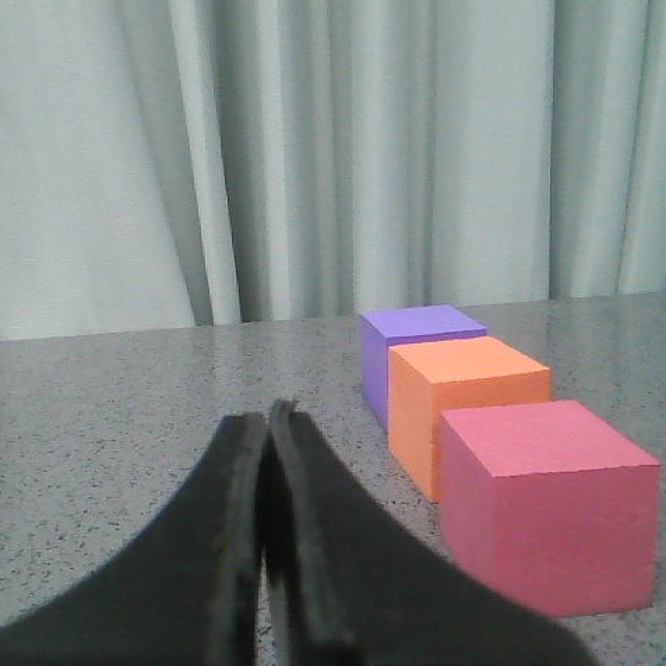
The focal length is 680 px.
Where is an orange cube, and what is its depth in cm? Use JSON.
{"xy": [437, 376], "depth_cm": 32.2}
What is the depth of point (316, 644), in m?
0.062
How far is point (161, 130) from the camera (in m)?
0.632
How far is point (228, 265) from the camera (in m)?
0.652
